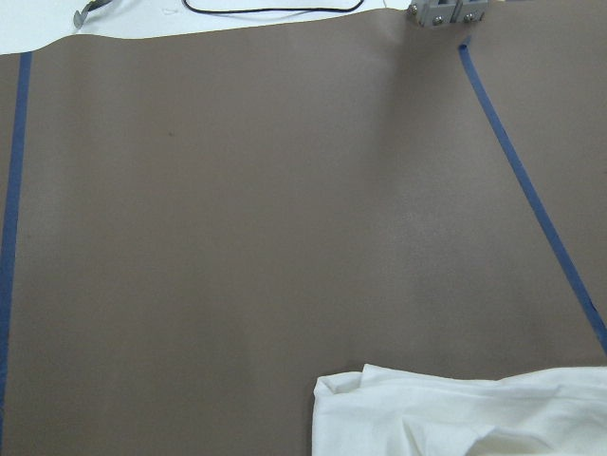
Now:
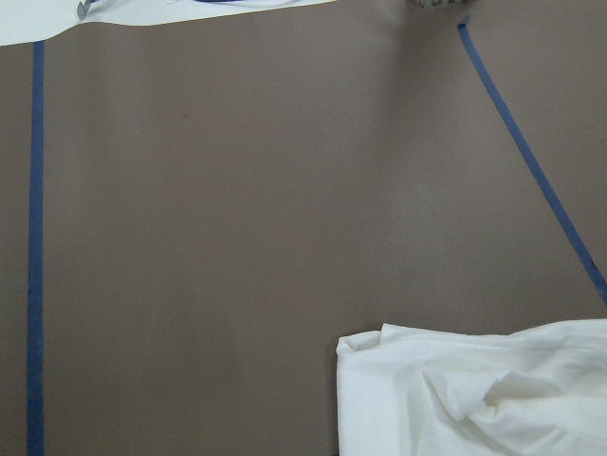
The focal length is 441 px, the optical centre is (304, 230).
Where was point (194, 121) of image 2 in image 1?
[180, 140]
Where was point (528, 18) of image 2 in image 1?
[533, 41]
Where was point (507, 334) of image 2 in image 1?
[497, 380]
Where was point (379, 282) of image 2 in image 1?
[363, 318]
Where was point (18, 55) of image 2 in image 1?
[4, 66]
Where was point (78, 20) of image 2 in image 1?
[74, 29]
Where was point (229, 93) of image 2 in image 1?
[217, 112]
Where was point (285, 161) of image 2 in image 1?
[271, 186]
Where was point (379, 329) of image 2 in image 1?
[361, 370]
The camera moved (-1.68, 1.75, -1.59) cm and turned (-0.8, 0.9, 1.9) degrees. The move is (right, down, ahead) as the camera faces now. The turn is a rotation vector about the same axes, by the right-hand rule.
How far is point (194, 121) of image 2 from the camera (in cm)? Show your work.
Same point in image 1: (180, 140)
Lens distortion: small
Without the rotation = (180, 140) rotated by (0.8, -0.9, -1.9) degrees = (169, 137)
Parallax in x = 169 − 194 = -25 px
Pixels from centre = 169 − 304 = -135 px
Depth = (focal length × move right − pixels from centre × move ahead) ÷ parallax = (441 × (-1.68) − (-135) × (-1.59)) ÷ (-25) = (-740.88 − 214.65) ÷ (-25) = -955.53 ÷ (-25) = 38.2 cm
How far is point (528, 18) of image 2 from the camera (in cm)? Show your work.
Same point in image 1: (533, 41)
Lens distortion: small
Without the rotation = (533, 41) rotated by (0.8, -0.9, -1.9) degrees = (519, 28)
Parallax in y = 28 − 18 = 10 px
Pixels from centre = 28 − 230 = -202 px
Depth = (focal length × move down − pixels from centre × move ahead) ÷ parallax = (441 × 1.75 − (-202) × (-1.59)) ÷ 10 = (771.75 − 321.18) ÷ 10 = 450.57 ÷ 10 = 45.1 cm
